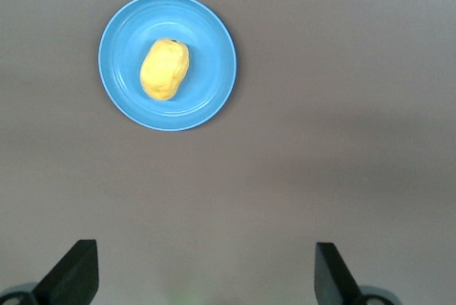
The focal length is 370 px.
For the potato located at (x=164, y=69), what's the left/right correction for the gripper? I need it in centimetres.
Approximately 8.1 cm to the left.
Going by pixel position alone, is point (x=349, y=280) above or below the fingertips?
In the shot, point (x=349, y=280) is below the fingertips.
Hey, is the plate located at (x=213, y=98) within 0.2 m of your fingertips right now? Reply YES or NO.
NO
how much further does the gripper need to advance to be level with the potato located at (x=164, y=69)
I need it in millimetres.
About 354 mm, forward only.
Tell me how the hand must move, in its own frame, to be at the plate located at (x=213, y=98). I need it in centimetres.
It's 1.7 cm to the left, 3.7 cm up and 39.7 cm forward in the gripper's frame.
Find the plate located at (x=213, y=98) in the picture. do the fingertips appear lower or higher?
The fingertips are lower in the picture.
